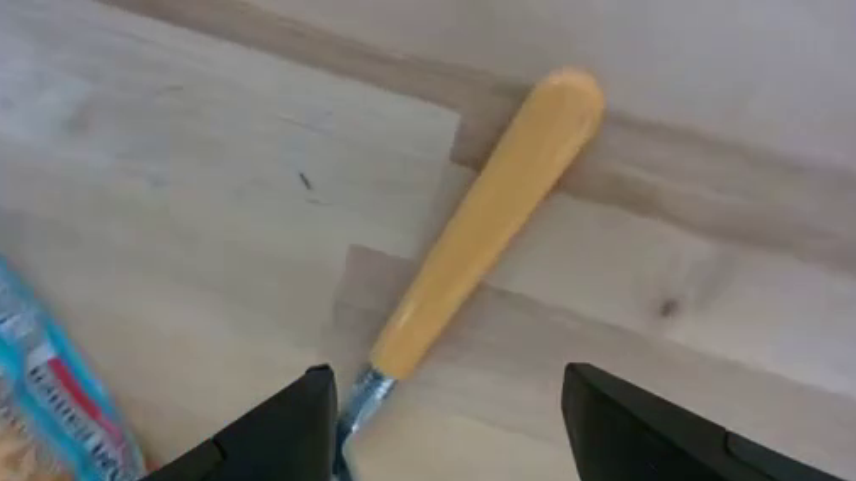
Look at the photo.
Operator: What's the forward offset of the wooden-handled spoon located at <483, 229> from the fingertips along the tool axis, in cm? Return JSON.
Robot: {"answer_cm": 5.3}
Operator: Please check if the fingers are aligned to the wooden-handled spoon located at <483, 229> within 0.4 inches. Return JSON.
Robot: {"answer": false}
